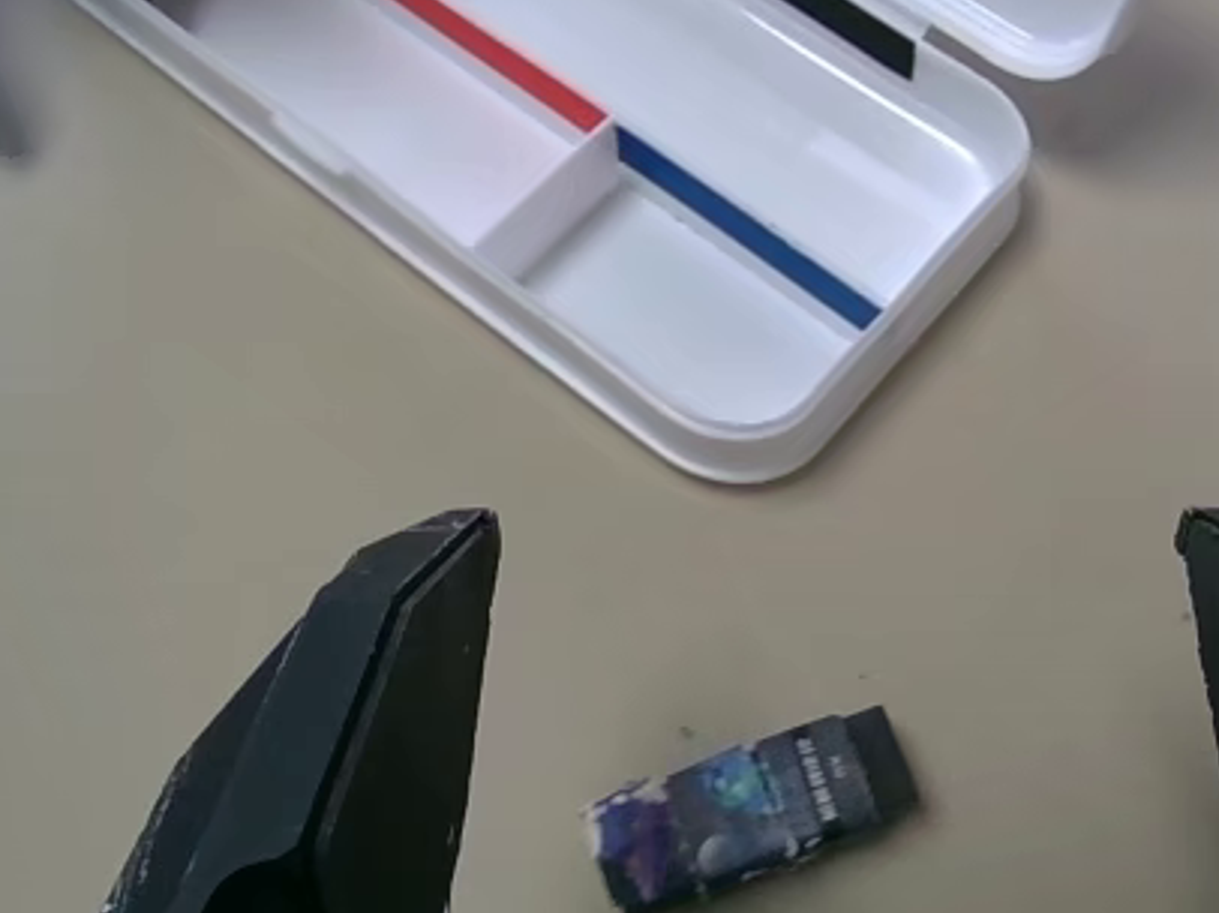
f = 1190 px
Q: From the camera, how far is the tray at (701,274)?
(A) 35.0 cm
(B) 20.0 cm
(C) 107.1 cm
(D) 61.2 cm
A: B
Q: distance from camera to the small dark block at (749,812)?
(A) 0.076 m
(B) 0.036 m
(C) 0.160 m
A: C
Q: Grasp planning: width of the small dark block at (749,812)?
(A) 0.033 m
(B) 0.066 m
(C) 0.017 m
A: C
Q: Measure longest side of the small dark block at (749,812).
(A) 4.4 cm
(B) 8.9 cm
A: A
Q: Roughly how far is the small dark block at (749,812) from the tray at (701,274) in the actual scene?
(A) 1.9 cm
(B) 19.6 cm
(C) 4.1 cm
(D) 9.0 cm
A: D
